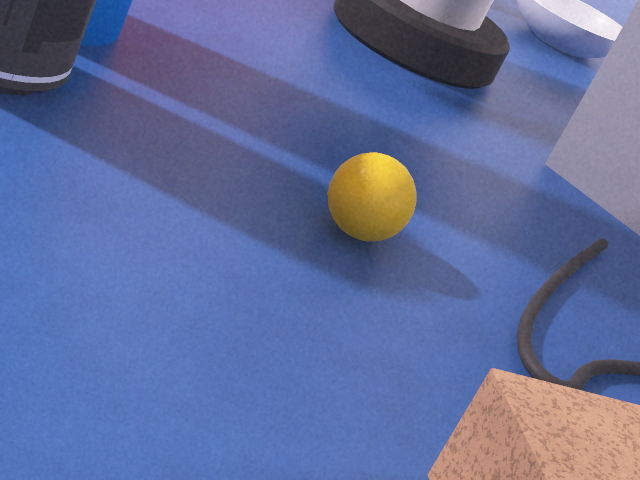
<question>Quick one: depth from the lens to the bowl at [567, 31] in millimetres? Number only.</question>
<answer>1081</answer>
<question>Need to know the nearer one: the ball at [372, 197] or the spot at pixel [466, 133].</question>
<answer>ball at [372, 197]</answer>
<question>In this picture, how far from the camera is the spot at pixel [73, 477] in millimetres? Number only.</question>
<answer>368</answer>
